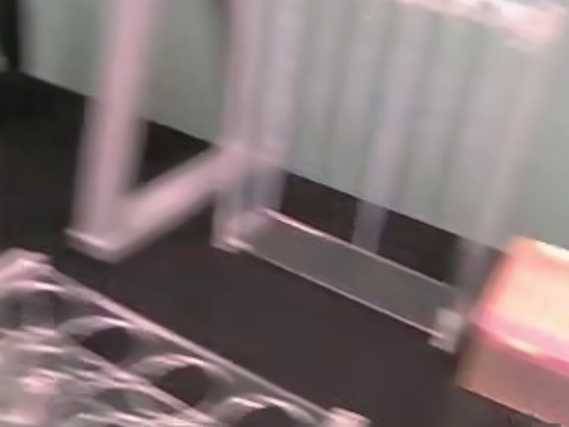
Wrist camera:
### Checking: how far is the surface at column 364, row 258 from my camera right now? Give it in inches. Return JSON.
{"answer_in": 18.3}

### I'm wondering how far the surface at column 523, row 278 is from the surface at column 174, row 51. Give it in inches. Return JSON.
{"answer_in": 26.8}

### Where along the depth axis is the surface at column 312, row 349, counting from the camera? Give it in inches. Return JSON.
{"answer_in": 15.6}

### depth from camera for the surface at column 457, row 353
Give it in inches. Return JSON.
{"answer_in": 15.8}

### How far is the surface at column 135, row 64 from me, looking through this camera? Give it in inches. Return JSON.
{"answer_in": 15.8}

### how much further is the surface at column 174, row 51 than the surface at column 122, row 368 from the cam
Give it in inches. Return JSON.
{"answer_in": 23.1}

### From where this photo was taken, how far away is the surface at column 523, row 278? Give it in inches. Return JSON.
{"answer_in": 14.8}

